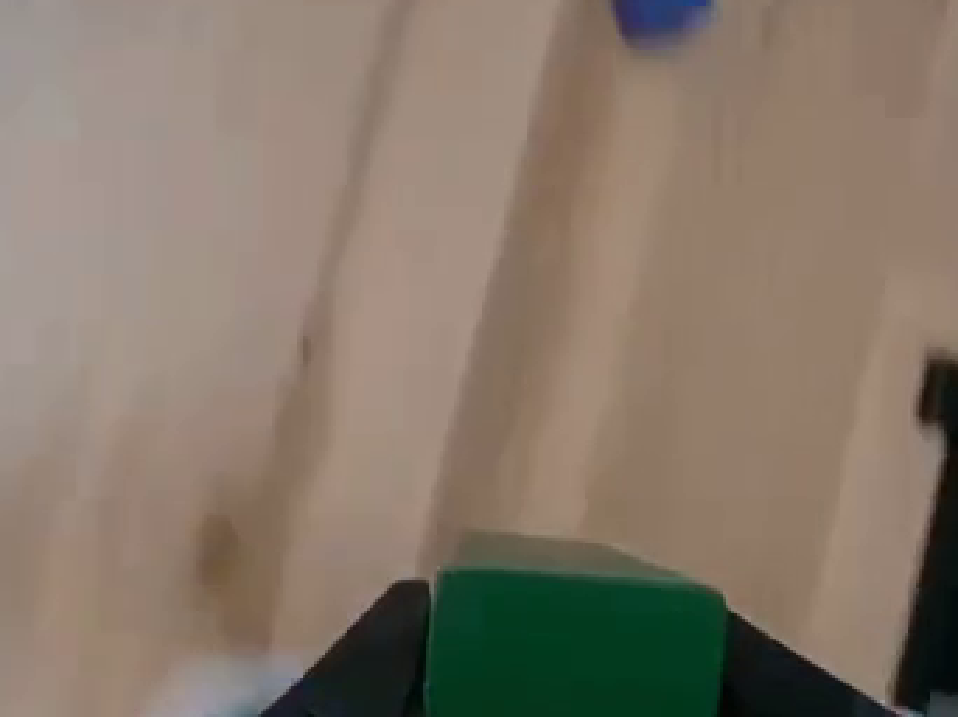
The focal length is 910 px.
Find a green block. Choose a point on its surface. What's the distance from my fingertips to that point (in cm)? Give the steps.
Where the fingertips would meet: pixel (528, 632), depth ≈ 11.0 cm
Green block: pixel (578, 634), depth ≈ 6.9 cm
Ahead = object depth − fingertip depth = 6.9 − 11.0 = -4.1 cm
Right of the fingertips ≈ 0.0 cm
Down from the fingertips ≈ -0.7 cm
Distance = √(ahead² + right² + down²) = √((-4.1)² + 0.0² + (-0.7)²) = 4.2 cm
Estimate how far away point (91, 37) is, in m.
0.215
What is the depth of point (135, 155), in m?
0.220
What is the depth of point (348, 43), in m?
0.238
